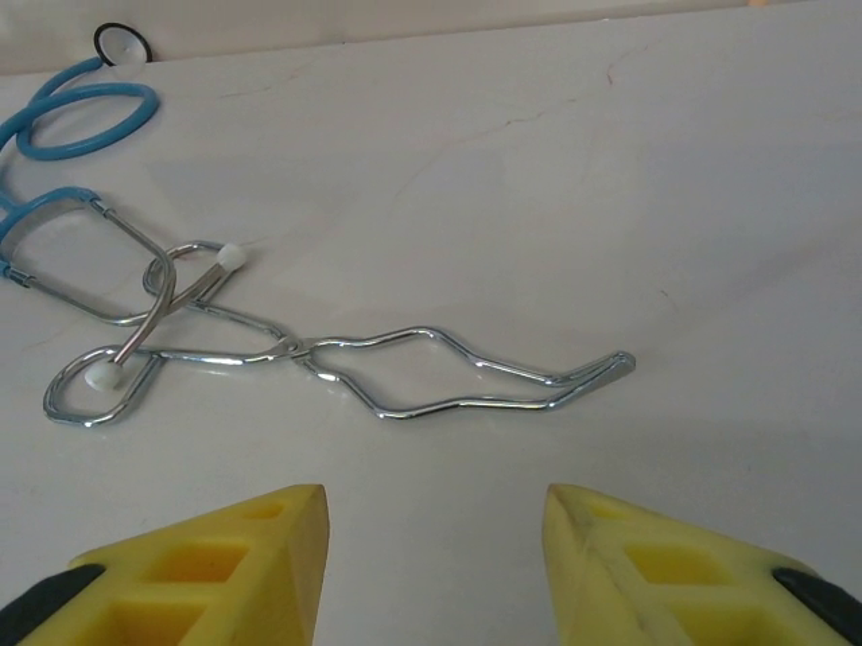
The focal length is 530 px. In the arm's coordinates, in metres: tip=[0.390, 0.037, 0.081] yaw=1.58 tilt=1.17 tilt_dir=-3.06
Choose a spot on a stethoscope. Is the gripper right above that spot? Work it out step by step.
Stethoscope: pixel (58, 197)
Where the gripper would land: (475, 600)
Error right in the picture ≈ -0.237 m
Error up in the picture ≈ 0.221 m
Picture right, in the arm's axes = (cos(yaw), sin(yaw)) = (cos(1.58), sin(1.58)) = (-0.009, 1.000)
Picture up, in the arm's axes = (-sin(yaw), cos(yaw)) = (-1.000, -0.009)
Move = error right × picture right + error up × picture up = -0.237 × (-0.009, 1.000) + 0.221 × (-1.000, -0.009) = (-0.219, -0.239) m
New position = tip + move = (0.390, 0.037) + (-0.219, -0.239) = (0.171, -0.202) m
Length of the move = √((-0.219)² + (-0.239)²) = 0.324 m
Lined up (within 0.02 m)? 0.324 ≥ 0.02, so no
